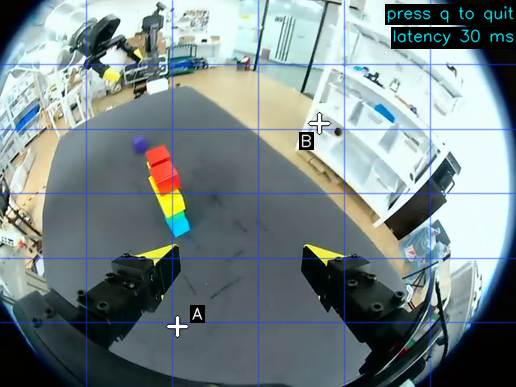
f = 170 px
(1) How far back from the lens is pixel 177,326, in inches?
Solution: 6.8 inches
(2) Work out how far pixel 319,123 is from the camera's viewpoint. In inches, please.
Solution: 55.5 inches
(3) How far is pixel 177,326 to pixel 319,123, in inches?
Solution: 65.8 inches
